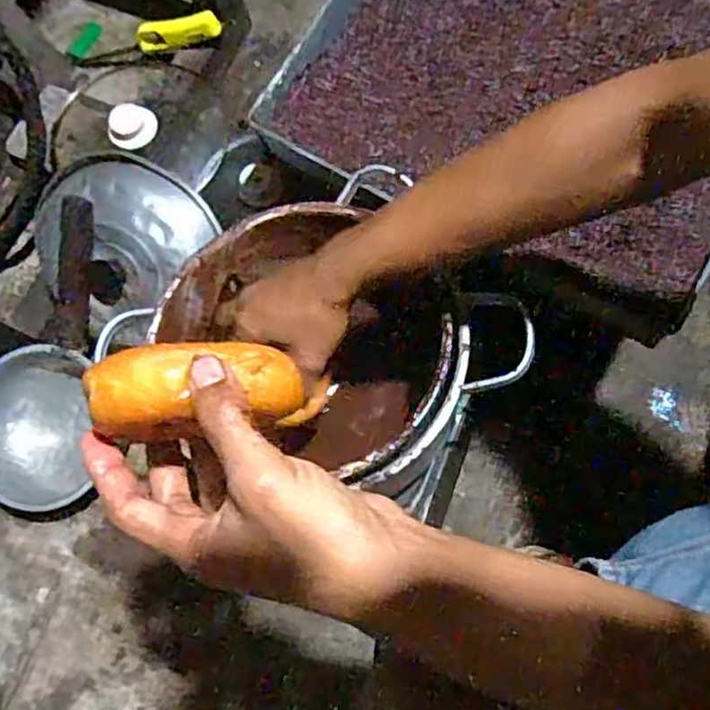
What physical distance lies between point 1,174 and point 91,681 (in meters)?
0.612

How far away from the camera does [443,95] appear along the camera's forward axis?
707 millimetres

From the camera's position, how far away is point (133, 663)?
0.853m

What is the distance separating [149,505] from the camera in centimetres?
33.7

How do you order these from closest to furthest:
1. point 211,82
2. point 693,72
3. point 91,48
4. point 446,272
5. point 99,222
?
point 693,72, point 446,272, point 99,222, point 211,82, point 91,48

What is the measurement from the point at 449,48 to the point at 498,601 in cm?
60.4

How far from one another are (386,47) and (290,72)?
0.114 m

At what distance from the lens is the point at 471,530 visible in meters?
0.827

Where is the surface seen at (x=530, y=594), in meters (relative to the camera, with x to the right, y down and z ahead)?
(0.080, 0.107, 0.308)

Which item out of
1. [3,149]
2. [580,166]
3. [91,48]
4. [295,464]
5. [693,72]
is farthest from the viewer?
[91,48]

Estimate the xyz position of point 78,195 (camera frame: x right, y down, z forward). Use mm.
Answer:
(-299, -177, 814)

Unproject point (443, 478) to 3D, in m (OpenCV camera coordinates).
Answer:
(0.102, 0.136, 0.769)

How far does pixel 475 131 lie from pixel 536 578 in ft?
1.638

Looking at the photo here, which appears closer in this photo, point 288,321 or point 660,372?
point 288,321

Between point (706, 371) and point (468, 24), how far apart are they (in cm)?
49.4

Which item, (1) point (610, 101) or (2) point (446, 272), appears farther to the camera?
(2) point (446, 272)

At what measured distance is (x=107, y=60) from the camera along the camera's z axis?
41.69 inches

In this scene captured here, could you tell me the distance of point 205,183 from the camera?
878 mm

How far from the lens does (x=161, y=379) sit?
321mm

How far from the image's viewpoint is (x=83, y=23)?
43.60 inches

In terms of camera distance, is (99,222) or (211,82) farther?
(211,82)

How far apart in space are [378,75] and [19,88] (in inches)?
17.66

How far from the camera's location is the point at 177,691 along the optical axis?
0.846 meters
